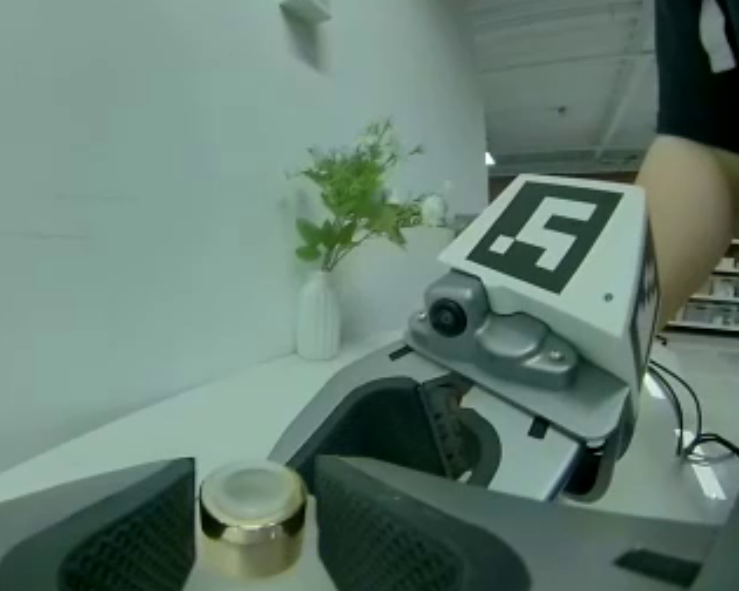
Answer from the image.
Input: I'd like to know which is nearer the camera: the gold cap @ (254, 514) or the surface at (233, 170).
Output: The gold cap @ (254, 514).
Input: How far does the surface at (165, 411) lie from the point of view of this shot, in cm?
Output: 31.9 centimetres.
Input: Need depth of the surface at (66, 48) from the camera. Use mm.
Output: 205 millimetres.
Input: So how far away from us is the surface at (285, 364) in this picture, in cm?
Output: 49.3 centimetres.
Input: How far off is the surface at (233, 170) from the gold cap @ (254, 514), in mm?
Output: 415 millimetres.
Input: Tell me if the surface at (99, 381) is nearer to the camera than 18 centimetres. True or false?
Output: False.
